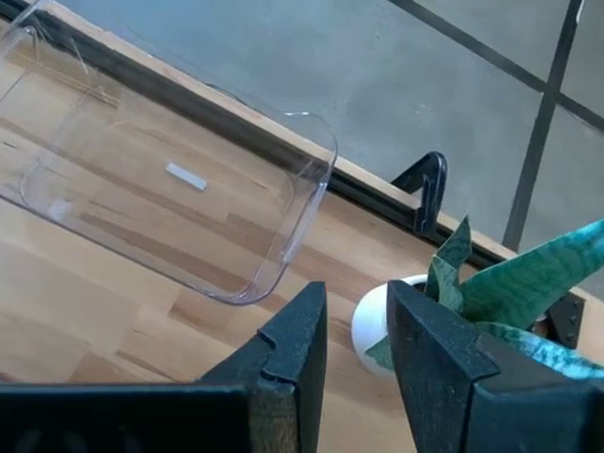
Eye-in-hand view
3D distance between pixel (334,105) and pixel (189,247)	47.2 inches
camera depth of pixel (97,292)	14.4 inches
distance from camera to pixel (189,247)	15.5 inches
